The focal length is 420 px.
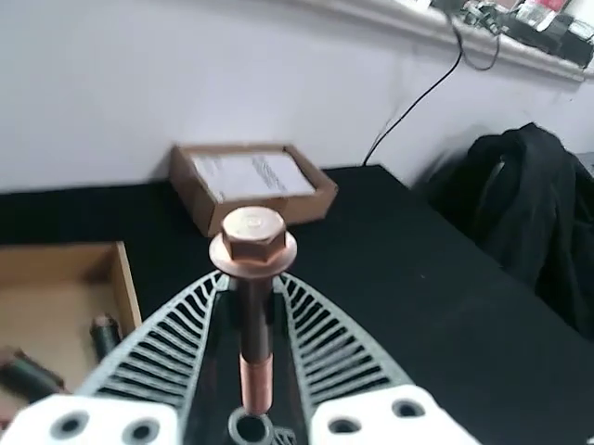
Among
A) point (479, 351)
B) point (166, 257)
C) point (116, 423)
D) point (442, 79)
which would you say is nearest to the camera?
point (116, 423)

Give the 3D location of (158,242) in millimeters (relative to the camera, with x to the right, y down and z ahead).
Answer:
(-133, 25, 428)

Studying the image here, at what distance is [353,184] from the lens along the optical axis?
732mm

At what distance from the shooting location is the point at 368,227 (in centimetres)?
64.0

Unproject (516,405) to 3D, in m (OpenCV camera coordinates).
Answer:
(0.254, 0.210, 0.471)

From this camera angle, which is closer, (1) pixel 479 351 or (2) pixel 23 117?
(2) pixel 23 117

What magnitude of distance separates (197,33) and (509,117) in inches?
30.43

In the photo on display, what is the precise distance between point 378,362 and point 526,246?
3.269ft

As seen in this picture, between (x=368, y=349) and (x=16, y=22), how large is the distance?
37.4 centimetres

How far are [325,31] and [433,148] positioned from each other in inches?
16.55

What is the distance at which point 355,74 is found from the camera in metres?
0.595

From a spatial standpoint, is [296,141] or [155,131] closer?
[155,131]

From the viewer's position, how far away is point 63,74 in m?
0.374

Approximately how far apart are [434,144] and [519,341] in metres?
0.408

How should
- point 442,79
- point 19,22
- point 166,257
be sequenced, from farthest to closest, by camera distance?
1. point 442,79
2. point 166,257
3. point 19,22

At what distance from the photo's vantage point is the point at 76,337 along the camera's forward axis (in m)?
0.307

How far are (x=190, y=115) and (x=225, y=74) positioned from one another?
6.1 centimetres

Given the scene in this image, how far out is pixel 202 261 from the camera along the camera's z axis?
432mm

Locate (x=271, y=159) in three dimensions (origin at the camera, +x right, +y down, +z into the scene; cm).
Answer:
(-2.4, -7.9, 57.7)

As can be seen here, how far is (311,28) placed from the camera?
0.503m

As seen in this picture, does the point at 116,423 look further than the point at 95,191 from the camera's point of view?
No

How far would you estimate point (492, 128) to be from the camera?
3.040 ft

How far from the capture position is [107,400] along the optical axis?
0.078 m
